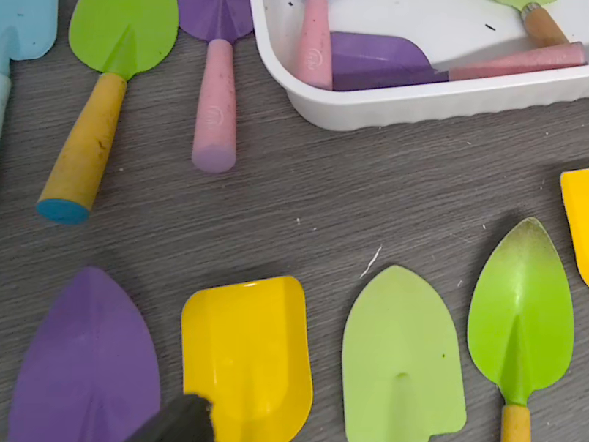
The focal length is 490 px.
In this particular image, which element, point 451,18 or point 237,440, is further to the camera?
point 451,18

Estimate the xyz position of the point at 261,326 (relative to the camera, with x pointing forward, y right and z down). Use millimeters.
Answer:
(311, -14, 55)

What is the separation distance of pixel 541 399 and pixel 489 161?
15.6 centimetres

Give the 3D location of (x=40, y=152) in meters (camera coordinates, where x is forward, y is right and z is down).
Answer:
(0.380, -0.158, -0.046)

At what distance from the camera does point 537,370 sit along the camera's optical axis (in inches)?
11.74

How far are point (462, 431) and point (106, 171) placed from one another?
27.7 centimetres

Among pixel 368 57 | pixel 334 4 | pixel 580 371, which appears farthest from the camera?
pixel 334 4

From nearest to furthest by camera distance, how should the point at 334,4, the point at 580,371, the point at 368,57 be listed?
1. the point at 580,371
2. the point at 368,57
3. the point at 334,4

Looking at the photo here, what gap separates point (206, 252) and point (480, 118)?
215 millimetres

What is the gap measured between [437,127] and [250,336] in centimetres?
18.7

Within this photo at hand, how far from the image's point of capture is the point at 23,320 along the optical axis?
347 millimetres

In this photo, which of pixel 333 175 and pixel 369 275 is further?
pixel 333 175

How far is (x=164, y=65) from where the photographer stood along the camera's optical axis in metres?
0.395

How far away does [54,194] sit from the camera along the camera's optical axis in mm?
326

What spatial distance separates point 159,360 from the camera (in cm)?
33.1

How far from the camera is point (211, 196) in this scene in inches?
14.13

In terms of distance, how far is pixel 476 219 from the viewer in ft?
1.098

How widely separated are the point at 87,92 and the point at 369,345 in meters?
0.257

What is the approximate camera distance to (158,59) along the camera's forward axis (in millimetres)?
394

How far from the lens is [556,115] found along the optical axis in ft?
1.159

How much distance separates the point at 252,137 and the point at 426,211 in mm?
135

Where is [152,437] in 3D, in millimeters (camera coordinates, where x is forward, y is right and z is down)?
(95, -21, 32)

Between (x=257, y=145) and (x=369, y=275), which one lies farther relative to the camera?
(x=257, y=145)
